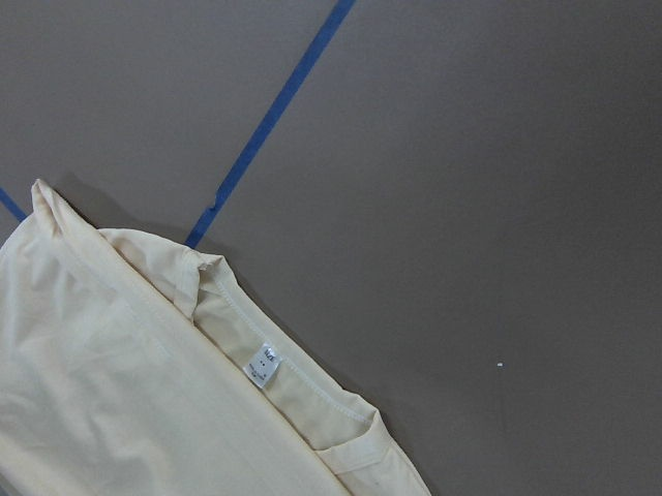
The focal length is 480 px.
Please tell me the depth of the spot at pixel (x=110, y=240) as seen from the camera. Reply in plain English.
It's 37.7 centimetres away.

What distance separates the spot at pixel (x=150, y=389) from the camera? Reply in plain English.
Roughly 36.3 centimetres from the viewpoint.

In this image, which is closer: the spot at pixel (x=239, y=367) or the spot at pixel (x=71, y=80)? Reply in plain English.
The spot at pixel (x=239, y=367) is nearer the lens.

